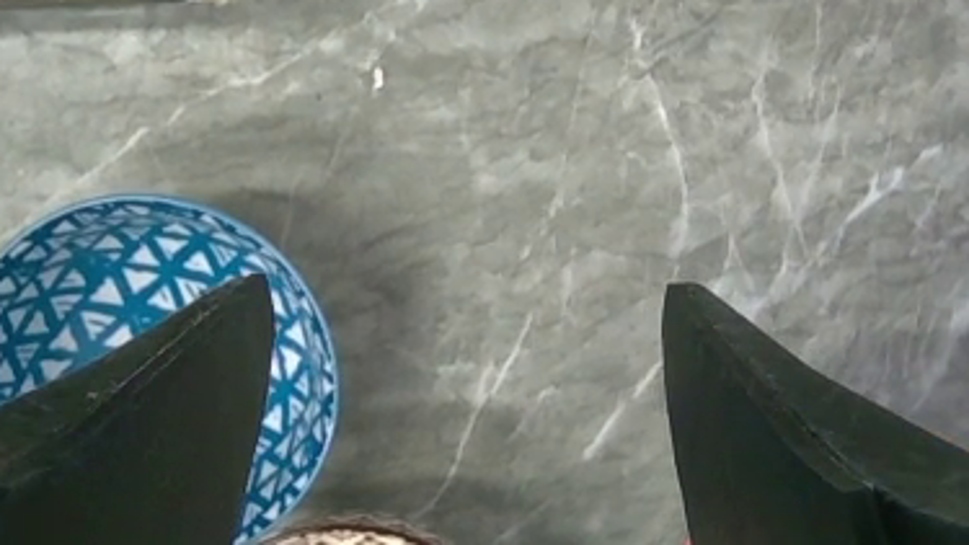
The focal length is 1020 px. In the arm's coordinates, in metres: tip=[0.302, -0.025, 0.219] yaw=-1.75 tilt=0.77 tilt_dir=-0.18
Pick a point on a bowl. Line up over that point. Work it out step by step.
Bowl: at (107, 267)
Going straight down, the gripper lands at: (490, 167)
Gap right in the image ≈ -0.128 m
Gap up in the image ≈ -0.031 m
Image right, in the arm's axes = (cos(yaw), sin(yaw)) = (cos(-1.75), sin(-1.75)) = (-0.178, -0.984)
Image up, in the arm's axes = (-sin(yaw), cos(yaw)) = (0.984, -0.178)
Move = gap right · image right + gap up · image up = -0.128 · (-0.178, -0.984) + (-0.031) · (0.984, -0.178) = (-0.008, 0.131) m
New position = tip + move = (0.302, -0.025) + (-0.008, 0.131) = (0.294, 0.106) m
Length of the move = √((-0.008)² + 0.131²) = 0.131 m
Lined up before the move (within 0.02 m)? 0.131 ≥ 0.02, so no
